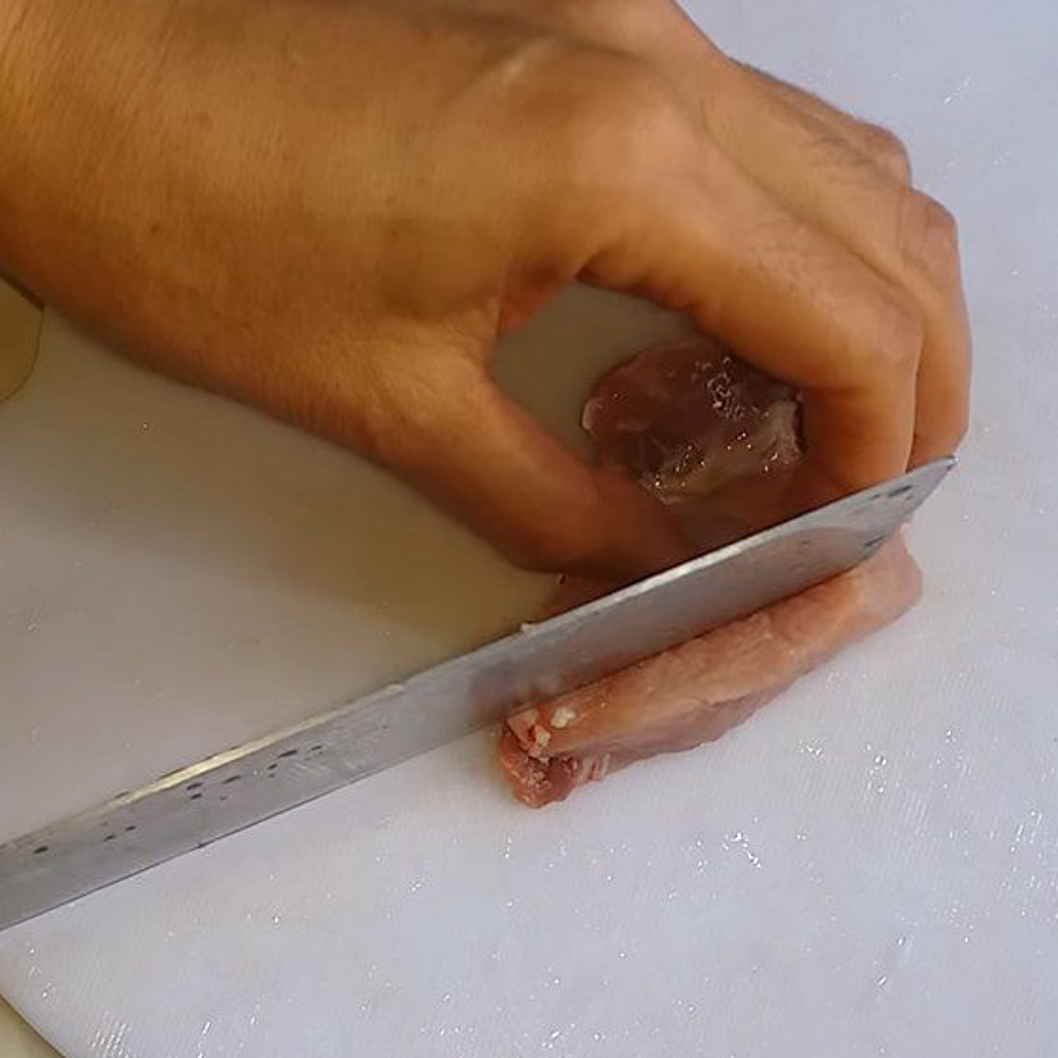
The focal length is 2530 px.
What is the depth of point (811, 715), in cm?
54.5
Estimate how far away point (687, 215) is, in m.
0.461
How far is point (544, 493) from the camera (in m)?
0.492
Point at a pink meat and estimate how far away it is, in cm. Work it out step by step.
Location: (717, 500)
Edges: (642, 757), (759, 372)
Apparent span = sqrt((759 - 642)**2 + (757 - 372)**2) = 402 px
Physical span ~ 8.5 cm
Depth = focal length * physical span / apparent span = 2530 * 8.5 / 402 = 53.5 cm
